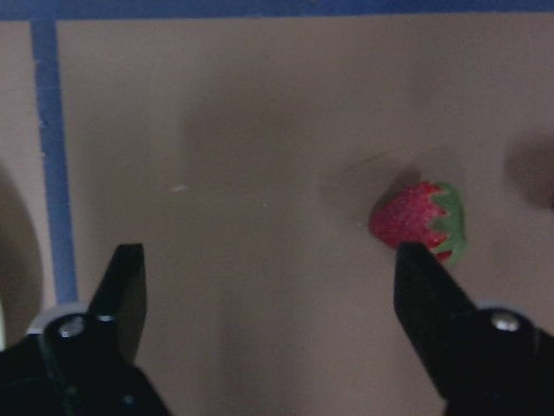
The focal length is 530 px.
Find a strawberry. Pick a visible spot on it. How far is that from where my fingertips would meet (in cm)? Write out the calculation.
Where the fingertips would meet: pixel (269, 271), depth ≈ 15.9 cm
Strawberry: pixel (423, 213), depth ≈ 19.1 cm
Forward = object depth - fingertip depth = 19.1 - 15.9 = 3.2 cm
Right of the fingertips ≈ 5.8 cm
Down from the fingertips ≈ -1.3 cm
Straight-line distance = √(forward² + right² + down²) = √(3.2² + 5.8² + (-1.3)²) = 6.8 cm
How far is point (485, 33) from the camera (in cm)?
19.6
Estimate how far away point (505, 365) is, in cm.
9.3
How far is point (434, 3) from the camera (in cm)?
19.2
